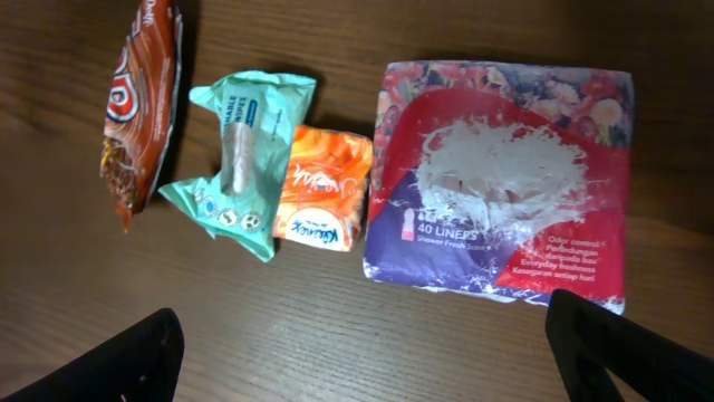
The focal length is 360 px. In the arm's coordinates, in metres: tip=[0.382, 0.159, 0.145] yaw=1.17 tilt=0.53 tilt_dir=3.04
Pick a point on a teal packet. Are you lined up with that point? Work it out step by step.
Teal packet: pixel (259, 101)
Spot straight below the gripper: (386, 279)
Gap right in the picture: about -0.081 m
Gap up in the picture: about 0.107 m
Picture right, in the arm's axes = (cos(yaw), sin(yaw)) = (cos(1.17), sin(1.17)) = (0.390, 0.921)
Picture up, in the arm's axes = (-sin(yaw), cos(yaw)) = (-0.921, 0.390)
Move = gap right * picture right + gap up * picture up = -0.081 * (0.390, 0.921) + 0.107 * (-0.921, 0.390) = (-0.130, -0.033) m
Goal = tip + move = (0.382, 0.159) + (-0.130, -0.033) = (0.252, 0.126) m
Distance to move = sqrt((-0.130)^2 + (-0.033)^2) = 0.134 m
Lined up (within 0.02 m)? 0.134 >= 0.02, so no
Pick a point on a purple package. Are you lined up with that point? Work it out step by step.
Purple package: pixel (504, 135)
Spot straight below the gripper: (386, 279)
Gap right in the picture: about 0.060 m
Gap up in the picture: about 0.074 m
Picture right, in the arm's axes = (cos(yaw), sin(yaw)) = (cos(1.17), sin(1.17)) = (0.390, 0.921)
Picture up, in the arm's axes = (-sin(yaw), cos(yaw)) = (-0.921, 0.390)
Move = gap right * picture right + gap up * picture up = 0.060 * (0.390, 0.921) + 0.074 * (-0.921, 0.390) = (-0.045, 0.084) m
Goal = tip + move = (0.382, 0.159) + (-0.045, 0.084) = (0.337, 0.243) m
Distance to move = sqrt((-0.045)^2 + 0.084^2) = 0.095 m
Lined up (within 0.02 m)? 0.095 >= 0.02, so no
